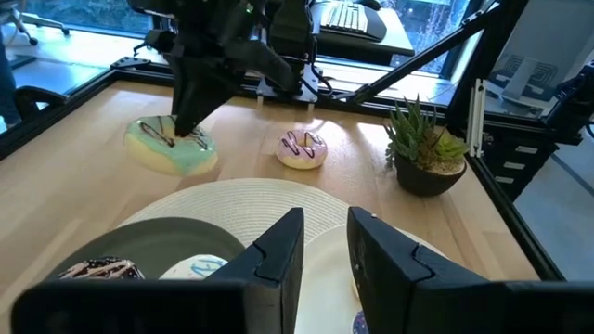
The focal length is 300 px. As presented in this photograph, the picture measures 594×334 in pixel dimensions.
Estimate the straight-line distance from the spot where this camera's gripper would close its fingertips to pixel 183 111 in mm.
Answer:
223

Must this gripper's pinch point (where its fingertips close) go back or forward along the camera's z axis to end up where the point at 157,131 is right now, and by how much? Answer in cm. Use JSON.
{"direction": "forward", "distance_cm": 16.0}

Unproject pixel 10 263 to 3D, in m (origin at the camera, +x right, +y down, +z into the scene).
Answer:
(-0.290, 0.093, 0.299)

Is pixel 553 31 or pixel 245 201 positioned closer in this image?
pixel 245 201

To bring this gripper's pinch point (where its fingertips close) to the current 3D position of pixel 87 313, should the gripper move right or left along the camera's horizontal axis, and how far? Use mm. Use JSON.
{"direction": "left", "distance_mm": 35}

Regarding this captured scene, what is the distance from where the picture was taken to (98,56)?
2.82 m

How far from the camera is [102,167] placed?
16.64 inches

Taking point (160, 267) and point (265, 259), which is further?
point (160, 267)

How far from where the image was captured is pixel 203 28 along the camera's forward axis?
0.26m

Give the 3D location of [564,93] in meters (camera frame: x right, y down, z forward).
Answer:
(0.563, -0.164, 0.631)

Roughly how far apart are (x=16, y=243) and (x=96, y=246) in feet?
0.33

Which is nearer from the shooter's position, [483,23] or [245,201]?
[245,201]

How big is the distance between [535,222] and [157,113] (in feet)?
7.09

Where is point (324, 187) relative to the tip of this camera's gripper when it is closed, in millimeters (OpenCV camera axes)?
(26, 7, 337)

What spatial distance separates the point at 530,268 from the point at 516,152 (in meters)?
0.39

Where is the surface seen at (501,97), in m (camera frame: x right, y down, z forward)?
(1.527, -0.547, 2.250)

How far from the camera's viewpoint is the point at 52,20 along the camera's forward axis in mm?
3190

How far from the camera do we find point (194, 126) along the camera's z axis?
11.57 inches

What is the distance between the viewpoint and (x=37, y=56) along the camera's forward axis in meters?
2.66

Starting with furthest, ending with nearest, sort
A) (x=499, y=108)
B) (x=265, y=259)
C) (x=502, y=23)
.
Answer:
(x=499, y=108)
(x=502, y=23)
(x=265, y=259)

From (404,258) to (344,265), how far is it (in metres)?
0.29

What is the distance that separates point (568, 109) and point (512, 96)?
1881 millimetres

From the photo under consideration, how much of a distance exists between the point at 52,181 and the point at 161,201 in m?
0.15

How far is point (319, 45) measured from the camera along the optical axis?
34.03 inches

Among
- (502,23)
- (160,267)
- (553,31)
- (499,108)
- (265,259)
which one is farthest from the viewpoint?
(499,108)

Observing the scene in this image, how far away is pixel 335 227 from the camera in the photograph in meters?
0.35

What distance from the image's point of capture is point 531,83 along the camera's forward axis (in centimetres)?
208.5
